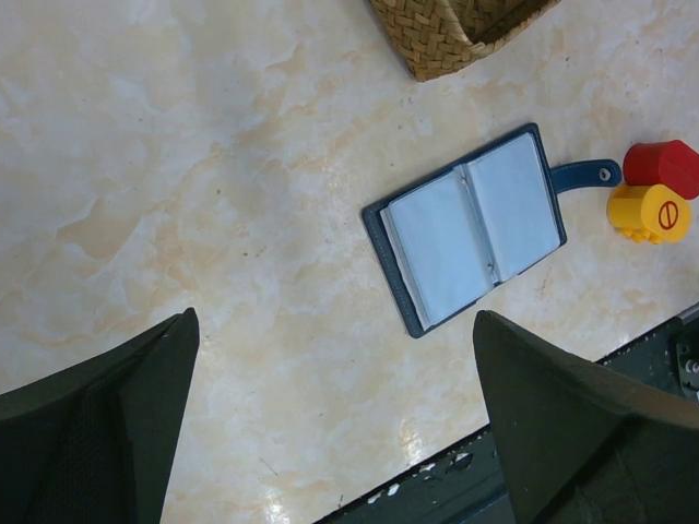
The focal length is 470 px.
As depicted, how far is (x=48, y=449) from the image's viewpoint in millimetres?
70

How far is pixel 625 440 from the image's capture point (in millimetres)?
72

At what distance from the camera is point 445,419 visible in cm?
37.4

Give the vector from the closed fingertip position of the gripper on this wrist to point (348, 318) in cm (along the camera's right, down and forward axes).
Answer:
(0.4, 1.9, 17.7)

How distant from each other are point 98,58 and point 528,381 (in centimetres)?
25.9

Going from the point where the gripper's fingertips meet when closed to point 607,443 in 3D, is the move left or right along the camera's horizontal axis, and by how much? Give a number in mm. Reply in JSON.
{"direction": "right", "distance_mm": 47}

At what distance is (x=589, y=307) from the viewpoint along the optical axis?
0.421 meters

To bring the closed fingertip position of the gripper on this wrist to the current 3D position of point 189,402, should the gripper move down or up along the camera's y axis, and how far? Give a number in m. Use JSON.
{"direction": "down", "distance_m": 0.068}

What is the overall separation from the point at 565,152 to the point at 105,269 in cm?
34.6

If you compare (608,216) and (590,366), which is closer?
(590,366)

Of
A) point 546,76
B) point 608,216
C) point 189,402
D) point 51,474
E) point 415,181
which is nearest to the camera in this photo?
point 51,474

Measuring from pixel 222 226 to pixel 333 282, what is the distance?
0.270 feet

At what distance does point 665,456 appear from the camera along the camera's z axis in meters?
0.063

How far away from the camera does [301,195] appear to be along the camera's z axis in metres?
0.300

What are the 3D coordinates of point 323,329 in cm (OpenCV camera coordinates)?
(-1.8, 4.5, 32.0)

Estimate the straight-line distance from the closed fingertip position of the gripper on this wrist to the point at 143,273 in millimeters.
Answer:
166

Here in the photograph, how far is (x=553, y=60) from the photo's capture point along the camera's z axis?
1.195 feet

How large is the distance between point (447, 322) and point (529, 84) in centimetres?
19.0

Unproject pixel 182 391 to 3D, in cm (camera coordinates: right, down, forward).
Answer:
(-4.8, 3.7, 13.3)

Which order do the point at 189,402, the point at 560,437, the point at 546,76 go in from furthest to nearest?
the point at 546,76 → the point at 189,402 → the point at 560,437

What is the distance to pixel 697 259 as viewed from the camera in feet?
1.548

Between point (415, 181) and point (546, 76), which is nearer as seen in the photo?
point (415, 181)

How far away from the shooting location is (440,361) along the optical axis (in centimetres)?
36.3

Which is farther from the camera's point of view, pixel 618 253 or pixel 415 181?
pixel 618 253

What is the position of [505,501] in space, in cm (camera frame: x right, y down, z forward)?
(13.2, 20.5, 40.4)

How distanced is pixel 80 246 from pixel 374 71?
0.208 m

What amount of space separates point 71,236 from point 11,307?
48 millimetres
